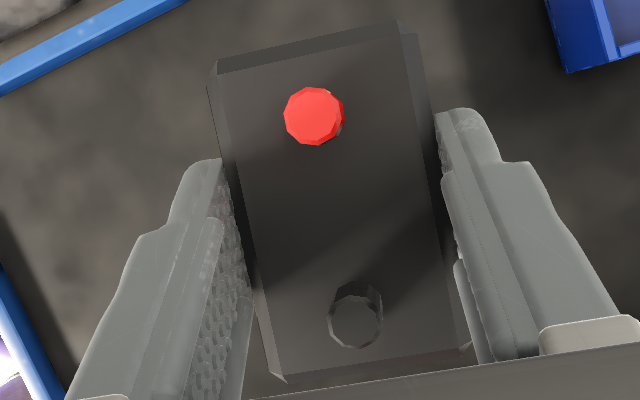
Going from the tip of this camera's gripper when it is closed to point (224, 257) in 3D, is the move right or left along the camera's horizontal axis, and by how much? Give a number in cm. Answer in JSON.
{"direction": "left", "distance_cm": 2.6}

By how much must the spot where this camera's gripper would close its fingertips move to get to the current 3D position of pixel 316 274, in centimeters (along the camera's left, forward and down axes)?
(0.6, -1.1, 2.1)

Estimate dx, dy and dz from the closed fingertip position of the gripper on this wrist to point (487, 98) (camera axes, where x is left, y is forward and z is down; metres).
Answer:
(-0.065, 0.100, -0.038)

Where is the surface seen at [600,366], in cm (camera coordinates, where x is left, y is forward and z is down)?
(-2.8, 6.2, 1.7)

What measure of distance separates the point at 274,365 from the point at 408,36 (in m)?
0.083

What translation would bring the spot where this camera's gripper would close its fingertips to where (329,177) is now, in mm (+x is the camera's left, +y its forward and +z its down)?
(3, -14, -1)

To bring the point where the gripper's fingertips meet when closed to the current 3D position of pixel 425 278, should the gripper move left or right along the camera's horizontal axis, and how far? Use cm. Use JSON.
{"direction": "right", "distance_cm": 1.9}

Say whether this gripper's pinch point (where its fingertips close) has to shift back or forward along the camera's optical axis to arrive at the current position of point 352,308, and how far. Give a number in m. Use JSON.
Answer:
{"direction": "back", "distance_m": 0.026}

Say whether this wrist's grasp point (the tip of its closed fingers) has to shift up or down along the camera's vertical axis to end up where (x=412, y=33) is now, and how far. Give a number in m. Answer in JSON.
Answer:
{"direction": "up", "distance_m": 0.033}

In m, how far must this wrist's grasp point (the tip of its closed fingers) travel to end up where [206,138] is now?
0.129

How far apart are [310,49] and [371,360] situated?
0.239 ft

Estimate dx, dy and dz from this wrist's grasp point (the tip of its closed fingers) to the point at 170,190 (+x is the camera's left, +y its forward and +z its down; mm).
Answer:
(71, 120, 0)

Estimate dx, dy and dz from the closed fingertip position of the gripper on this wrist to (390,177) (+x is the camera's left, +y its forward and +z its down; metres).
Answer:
(-0.011, -0.016, -0.001)

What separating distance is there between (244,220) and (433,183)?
0.146ft

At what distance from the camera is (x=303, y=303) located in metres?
0.143

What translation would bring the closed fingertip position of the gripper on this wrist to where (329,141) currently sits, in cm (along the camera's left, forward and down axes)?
(0.3, -1.5, -0.9)

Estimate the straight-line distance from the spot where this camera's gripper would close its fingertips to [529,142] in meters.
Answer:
0.132

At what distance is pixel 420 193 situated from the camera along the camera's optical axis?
0.137 metres

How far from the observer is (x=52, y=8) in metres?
1.218

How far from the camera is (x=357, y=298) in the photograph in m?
0.128
